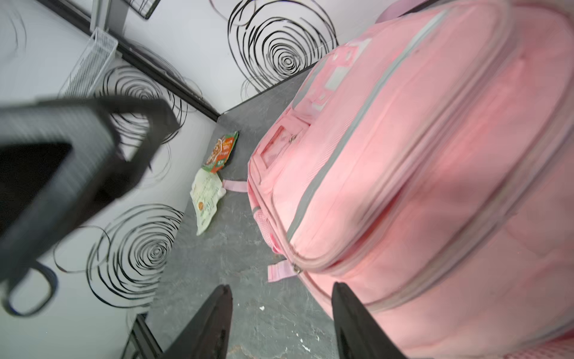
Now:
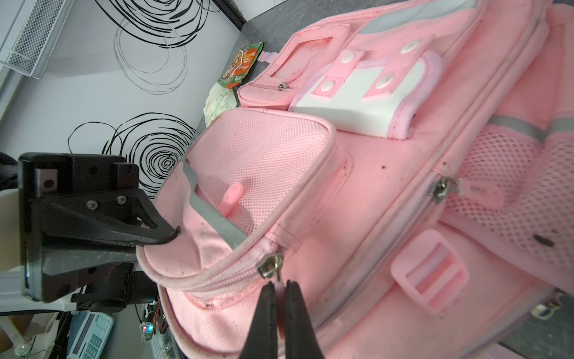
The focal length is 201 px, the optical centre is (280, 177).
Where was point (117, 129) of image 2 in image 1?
[105, 229]
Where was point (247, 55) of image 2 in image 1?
[225, 143]
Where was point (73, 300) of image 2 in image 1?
out of view
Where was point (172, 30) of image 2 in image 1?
hidden
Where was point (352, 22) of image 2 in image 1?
[306, 122]
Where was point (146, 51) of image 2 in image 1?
hidden
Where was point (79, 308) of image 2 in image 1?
out of view
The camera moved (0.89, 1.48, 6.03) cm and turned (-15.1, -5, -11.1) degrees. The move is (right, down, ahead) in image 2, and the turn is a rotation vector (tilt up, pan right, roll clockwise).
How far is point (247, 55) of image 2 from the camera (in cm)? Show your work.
In image 1: (225, 143)
Lens distortion: small, but non-square pixels can throw off triangulation
Depth by eye ≈ 54.9 cm
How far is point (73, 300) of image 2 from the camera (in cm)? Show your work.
In image 1: out of view, so can't triangulate
Depth by eye ≈ 34.5 cm
